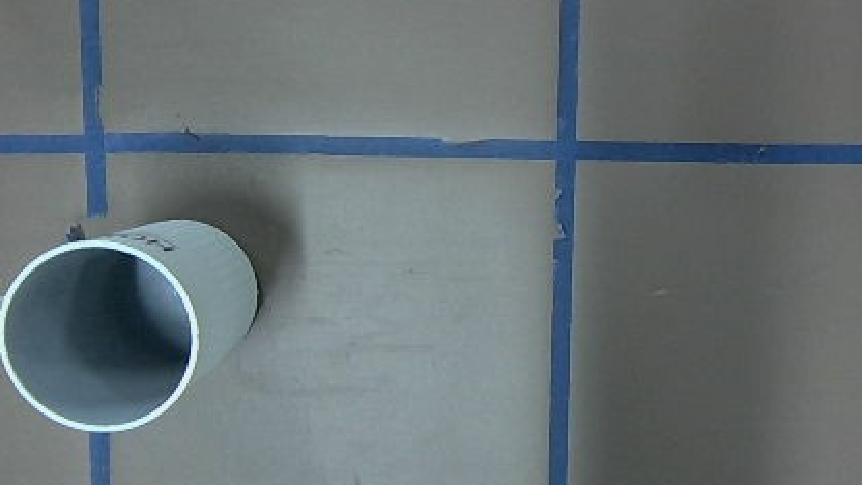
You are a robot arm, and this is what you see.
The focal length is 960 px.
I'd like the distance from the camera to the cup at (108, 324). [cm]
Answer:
47.9 cm
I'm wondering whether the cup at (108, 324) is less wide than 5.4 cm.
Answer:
no
